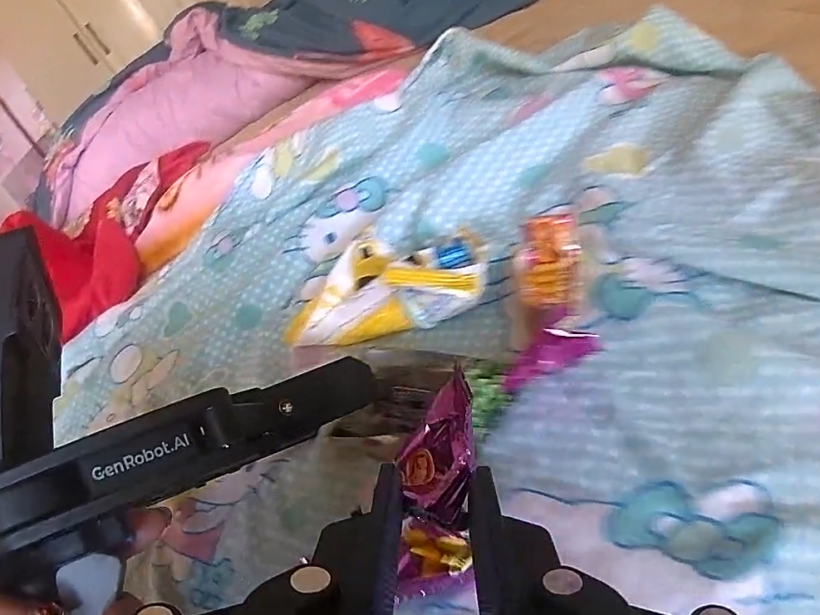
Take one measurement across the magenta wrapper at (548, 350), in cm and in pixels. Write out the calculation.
Actual span ~ 3.0 cm
Edge pixels: (508, 370), (588, 332)
Span in the image = sqrt((588 - 508)**2 + (370 - 332)**2) = 89 px
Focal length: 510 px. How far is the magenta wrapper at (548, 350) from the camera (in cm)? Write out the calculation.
Distance from the camera = focal length * actual span / span in the image = 510 * 3.0 / 89 = 17.2 cm
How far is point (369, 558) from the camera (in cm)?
8.7
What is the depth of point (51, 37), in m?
1.595
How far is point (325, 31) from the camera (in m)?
0.741
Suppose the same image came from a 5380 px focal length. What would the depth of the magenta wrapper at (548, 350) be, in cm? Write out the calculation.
Distance from the camera = focal length * actual span / span in the image = 5380 * 3.0 / 89 = 181.3 cm
